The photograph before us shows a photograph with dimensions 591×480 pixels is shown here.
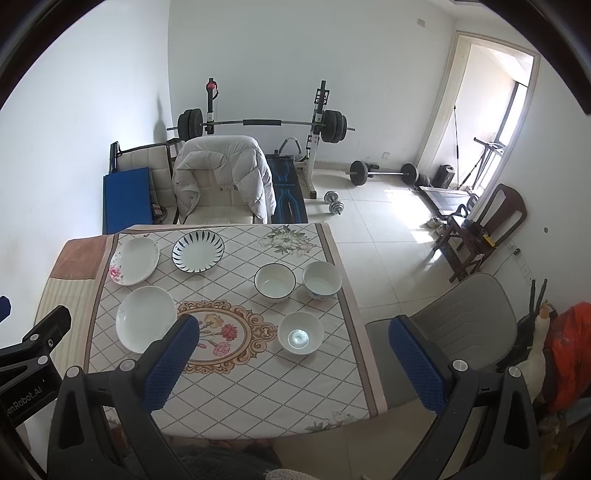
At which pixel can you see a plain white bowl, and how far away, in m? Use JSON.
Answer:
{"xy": [300, 333], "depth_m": 0.593}

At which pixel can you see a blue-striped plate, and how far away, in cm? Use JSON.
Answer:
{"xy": [198, 251], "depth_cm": 73.3}

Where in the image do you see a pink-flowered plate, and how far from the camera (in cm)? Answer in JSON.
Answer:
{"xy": [134, 260], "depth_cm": 67.2}

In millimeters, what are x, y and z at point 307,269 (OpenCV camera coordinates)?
(44, 60, 713)

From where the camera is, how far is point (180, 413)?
0.403 meters

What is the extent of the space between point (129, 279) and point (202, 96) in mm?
1975

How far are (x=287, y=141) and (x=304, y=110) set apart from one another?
1.262 ft

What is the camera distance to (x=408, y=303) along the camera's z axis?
150.0 cm

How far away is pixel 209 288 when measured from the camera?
65.0 cm

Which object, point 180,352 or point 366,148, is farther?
point 366,148

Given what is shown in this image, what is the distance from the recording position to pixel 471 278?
717mm

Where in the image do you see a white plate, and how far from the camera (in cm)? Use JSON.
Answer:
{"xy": [146, 319], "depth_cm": 55.0}

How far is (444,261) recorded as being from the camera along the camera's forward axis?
181.8 cm

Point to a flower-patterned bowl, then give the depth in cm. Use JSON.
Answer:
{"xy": [323, 279], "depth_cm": 71.5}

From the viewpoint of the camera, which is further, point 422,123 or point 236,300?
point 422,123

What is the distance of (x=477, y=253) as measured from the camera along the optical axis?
139.2 cm

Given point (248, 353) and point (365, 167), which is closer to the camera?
point (248, 353)

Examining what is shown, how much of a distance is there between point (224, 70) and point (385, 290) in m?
2.374

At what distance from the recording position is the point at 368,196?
7.556 feet

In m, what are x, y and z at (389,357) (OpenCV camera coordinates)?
(0.396, 0.442, 0.811)

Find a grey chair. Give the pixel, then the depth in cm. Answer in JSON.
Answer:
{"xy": [461, 325], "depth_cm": 70.8}

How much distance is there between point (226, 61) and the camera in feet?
4.922

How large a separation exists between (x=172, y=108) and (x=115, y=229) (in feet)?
5.007
